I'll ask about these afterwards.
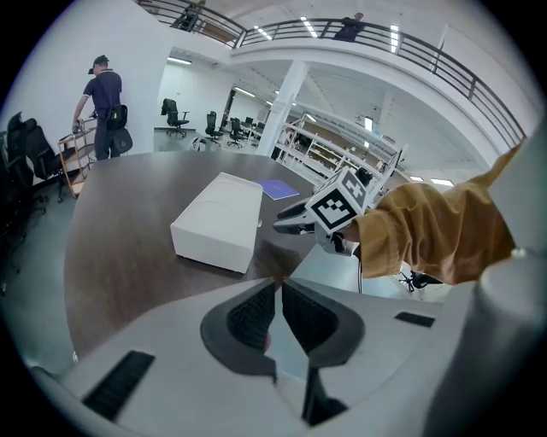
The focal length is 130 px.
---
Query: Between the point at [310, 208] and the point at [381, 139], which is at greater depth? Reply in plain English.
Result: Looks like the point at [381, 139].
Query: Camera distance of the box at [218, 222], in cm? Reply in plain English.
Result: I'd estimate 22.3 centimeters.
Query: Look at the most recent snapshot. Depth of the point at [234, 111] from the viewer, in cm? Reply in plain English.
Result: Roughly 443.2 centimeters.
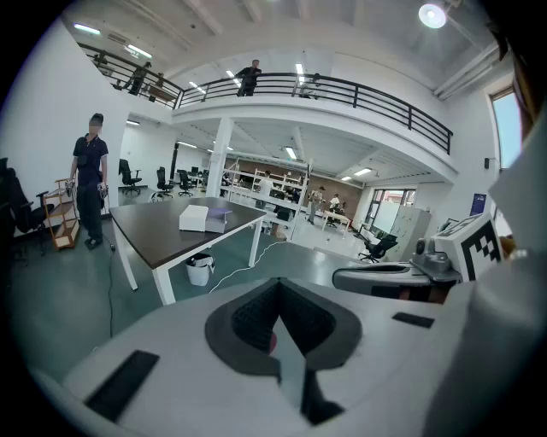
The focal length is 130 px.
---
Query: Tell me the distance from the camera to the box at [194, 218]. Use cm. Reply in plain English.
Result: About 65.4 centimeters from the camera.
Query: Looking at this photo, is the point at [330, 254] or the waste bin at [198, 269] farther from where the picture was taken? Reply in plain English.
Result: The point at [330, 254], I'd say.
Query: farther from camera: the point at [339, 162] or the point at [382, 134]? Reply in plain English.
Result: The more distant is the point at [339, 162].
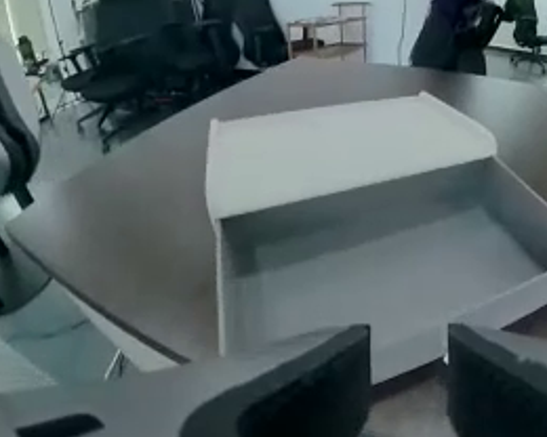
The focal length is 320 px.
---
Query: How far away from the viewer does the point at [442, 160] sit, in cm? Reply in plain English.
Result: Estimated at 23.8 centimeters.
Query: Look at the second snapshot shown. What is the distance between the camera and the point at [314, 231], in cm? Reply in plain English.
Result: Around 454.6 centimeters.
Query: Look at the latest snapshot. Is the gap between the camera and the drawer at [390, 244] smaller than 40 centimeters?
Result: Yes.
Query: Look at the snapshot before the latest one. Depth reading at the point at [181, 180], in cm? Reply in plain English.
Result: I'd say 481.9 centimeters.
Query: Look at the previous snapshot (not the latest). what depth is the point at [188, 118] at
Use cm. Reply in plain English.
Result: Somewhere near 282.2 centimeters.
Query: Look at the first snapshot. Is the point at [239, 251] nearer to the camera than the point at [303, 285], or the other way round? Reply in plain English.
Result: The closer one is the point at [303, 285].
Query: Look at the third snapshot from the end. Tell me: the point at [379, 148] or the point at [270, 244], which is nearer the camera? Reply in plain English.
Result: the point at [270, 244]
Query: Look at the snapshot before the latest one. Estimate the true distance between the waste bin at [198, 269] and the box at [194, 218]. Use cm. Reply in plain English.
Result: Just about 68.5 centimeters.
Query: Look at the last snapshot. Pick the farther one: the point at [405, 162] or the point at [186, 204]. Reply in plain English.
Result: The point at [186, 204], by depth.
